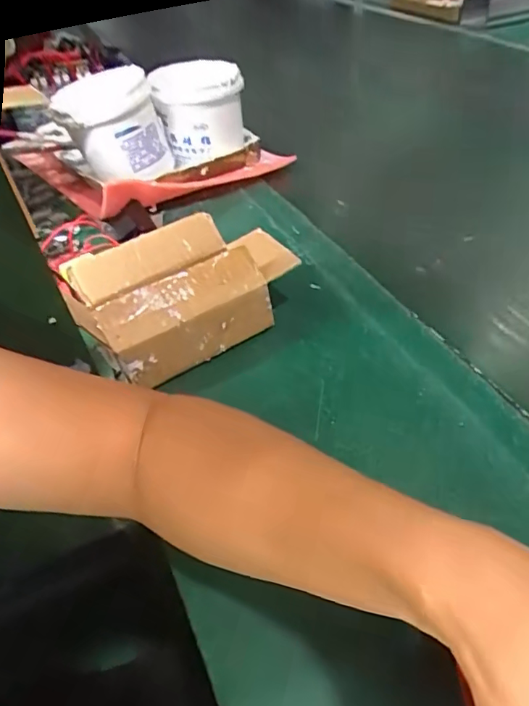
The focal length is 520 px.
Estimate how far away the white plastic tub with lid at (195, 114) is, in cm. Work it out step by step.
Edge pixels: (195, 60), (195, 166)
Actual span ≈ 14.7 cm
Apparent span = 166 - 60 = 106 px
Distance = focal length * actual span / apparent span = 520 * 14.7 / 106 = 72.1 cm
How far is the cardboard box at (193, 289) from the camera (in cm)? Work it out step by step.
Edge pixels: (91, 336), (277, 241)
Actual span ≈ 19.9 cm
Apparent span = sqrt((277 - 91)^2 + (336 - 241)^2) = 209 px
Distance = focal length * actual span / apparent span = 520 * 19.9 / 209 = 49.5 cm
